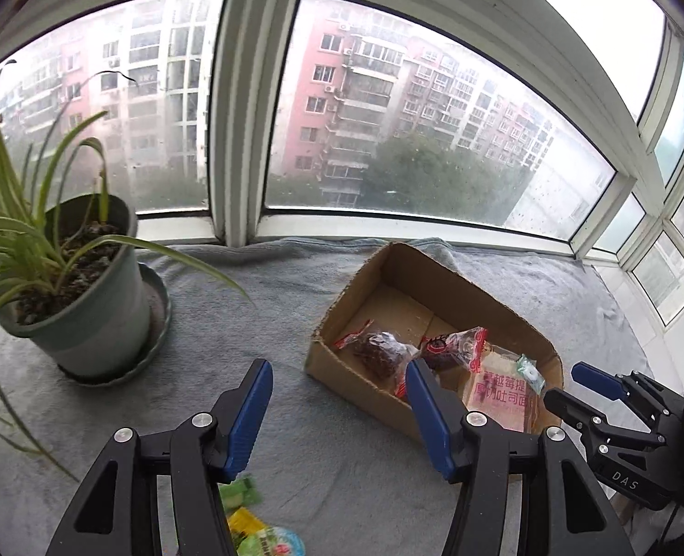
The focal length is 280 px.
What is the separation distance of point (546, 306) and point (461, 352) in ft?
1.090

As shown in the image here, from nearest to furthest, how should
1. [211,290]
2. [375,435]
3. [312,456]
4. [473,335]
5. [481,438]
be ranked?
1. [481,438]
2. [312,456]
3. [375,435]
4. [473,335]
5. [211,290]

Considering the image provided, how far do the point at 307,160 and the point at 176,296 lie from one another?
0.724 ft

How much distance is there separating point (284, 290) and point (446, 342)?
0.180m

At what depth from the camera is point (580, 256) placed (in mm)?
627

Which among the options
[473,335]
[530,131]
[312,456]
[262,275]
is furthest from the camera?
[530,131]

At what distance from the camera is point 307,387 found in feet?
0.792

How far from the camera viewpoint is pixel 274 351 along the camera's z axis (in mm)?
258

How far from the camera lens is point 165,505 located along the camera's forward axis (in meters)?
0.133

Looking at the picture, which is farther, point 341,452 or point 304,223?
point 304,223

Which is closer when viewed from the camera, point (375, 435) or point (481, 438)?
point (481, 438)

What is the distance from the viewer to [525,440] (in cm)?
6.3

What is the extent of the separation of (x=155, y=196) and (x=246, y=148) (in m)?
0.157

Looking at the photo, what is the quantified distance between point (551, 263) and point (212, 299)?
70.5 cm

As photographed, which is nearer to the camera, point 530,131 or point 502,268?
point 530,131

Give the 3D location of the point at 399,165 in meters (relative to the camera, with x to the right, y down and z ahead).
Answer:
(0.079, -0.156, 0.367)

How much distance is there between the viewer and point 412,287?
33.6 cm

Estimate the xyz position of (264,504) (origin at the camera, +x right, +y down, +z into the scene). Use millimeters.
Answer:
(-60, 174, 161)

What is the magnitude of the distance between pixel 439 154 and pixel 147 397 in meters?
0.455

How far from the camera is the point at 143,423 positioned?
0.571 ft

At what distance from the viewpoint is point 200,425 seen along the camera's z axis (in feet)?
0.220

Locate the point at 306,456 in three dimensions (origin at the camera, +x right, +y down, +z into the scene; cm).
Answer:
(-2.9, 14.5, 19.8)

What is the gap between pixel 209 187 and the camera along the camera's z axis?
305 millimetres
